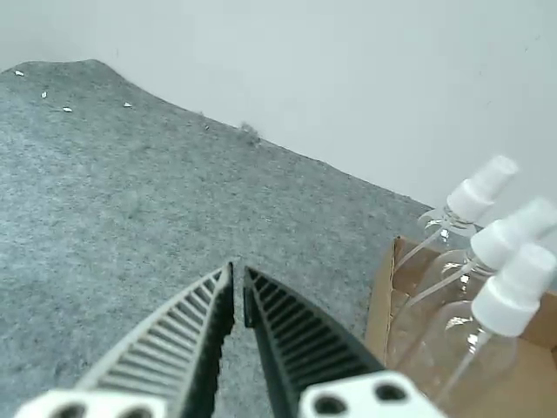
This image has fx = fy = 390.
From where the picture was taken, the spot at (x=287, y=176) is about 356 millimeters away.
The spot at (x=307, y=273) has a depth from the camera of 280 millimeters.
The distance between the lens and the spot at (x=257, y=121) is 451 millimeters.
